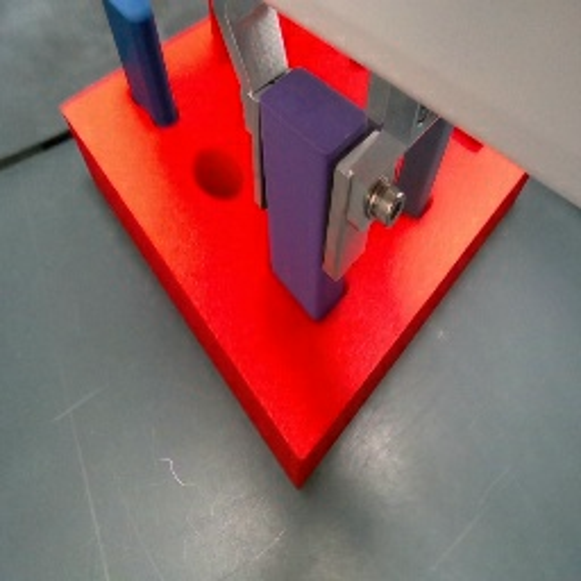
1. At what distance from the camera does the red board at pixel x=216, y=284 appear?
~17.7 centimetres
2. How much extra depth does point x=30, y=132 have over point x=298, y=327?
~11.2 centimetres
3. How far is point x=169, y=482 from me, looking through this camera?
~18.6 centimetres
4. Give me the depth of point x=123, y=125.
~22.7 centimetres
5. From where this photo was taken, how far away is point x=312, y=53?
~26.0 centimetres
